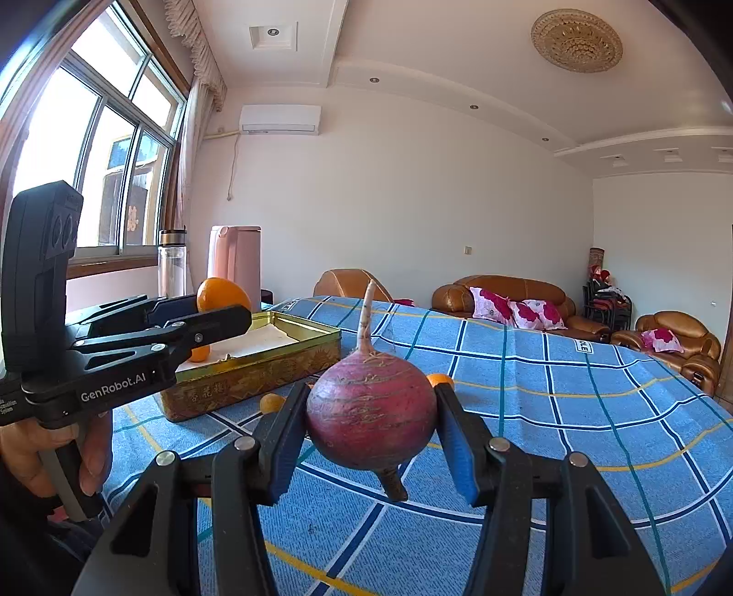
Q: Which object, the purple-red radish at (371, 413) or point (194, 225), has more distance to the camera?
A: Point (194, 225)
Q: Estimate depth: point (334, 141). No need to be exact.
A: About 240cm
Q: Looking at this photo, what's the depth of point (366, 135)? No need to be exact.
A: About 245cm
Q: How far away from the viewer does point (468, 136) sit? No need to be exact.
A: About 266cm
